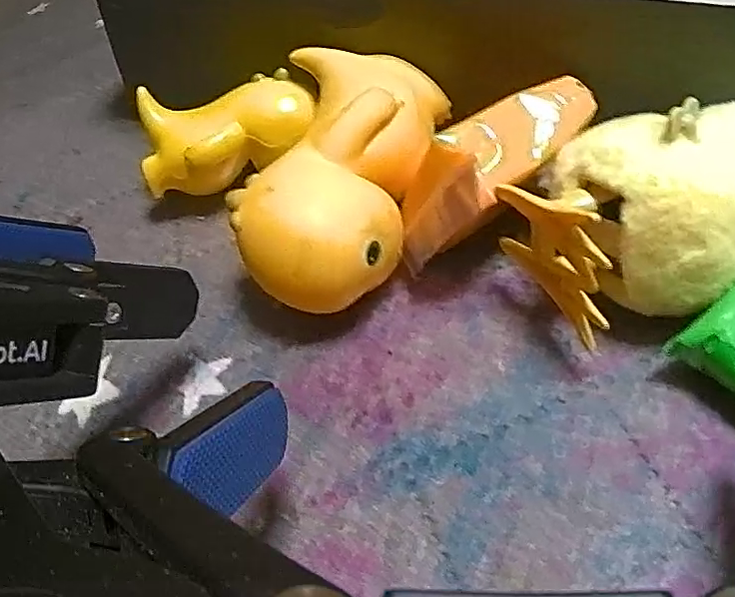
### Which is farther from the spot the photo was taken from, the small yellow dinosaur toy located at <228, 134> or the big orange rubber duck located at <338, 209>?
the small yellow dinosaur toy

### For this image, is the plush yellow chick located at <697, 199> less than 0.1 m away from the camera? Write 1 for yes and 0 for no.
0

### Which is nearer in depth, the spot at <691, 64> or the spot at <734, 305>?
the spot at <734, 305>

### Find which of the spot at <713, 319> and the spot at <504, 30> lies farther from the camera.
the spot at <504, 30>

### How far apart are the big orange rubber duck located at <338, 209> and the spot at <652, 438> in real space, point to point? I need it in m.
0.104 m

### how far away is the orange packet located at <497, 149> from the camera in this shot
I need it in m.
0.202 m

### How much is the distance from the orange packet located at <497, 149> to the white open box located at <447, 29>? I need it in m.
0.056 m

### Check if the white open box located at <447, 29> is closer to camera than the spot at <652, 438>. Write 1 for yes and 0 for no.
0

